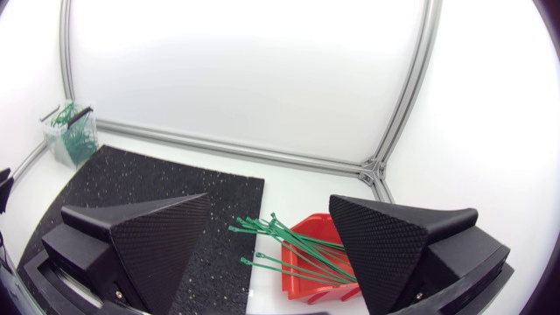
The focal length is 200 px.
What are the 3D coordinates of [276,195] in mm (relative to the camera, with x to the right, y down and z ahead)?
(11, 129, 523)

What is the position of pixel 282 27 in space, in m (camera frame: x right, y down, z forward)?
(0.026, -0.304, 0.439)

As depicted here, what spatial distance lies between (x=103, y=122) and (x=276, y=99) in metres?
0.722

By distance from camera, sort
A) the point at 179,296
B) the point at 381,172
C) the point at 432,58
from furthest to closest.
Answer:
the point at 381,172, the point at 432,58, the point at 179,296

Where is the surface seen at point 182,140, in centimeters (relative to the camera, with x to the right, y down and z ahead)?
(-29.3, -2.3, 60.7)

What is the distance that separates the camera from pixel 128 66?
1.643 feet

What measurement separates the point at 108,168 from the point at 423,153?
0.899m

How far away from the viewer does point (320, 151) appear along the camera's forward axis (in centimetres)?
64.4

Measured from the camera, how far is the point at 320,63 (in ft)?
1.592

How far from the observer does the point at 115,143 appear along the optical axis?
0.570 meters

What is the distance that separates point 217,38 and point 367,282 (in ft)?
1.842

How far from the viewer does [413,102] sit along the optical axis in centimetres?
46.4

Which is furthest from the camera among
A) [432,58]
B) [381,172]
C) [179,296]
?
[381,172]

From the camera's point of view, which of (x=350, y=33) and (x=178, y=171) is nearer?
(x=350, y=33)

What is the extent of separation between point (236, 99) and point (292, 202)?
0.330 meters

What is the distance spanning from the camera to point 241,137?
63.5 centimetres

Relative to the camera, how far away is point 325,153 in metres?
0.646

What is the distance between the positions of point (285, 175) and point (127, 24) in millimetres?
717

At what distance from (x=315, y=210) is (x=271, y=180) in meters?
0.152

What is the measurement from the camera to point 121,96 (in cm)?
56.6

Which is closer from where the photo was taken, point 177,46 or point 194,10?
point 194,10

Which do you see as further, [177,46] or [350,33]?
[177,46]

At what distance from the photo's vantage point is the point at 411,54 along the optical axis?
16.79 inches
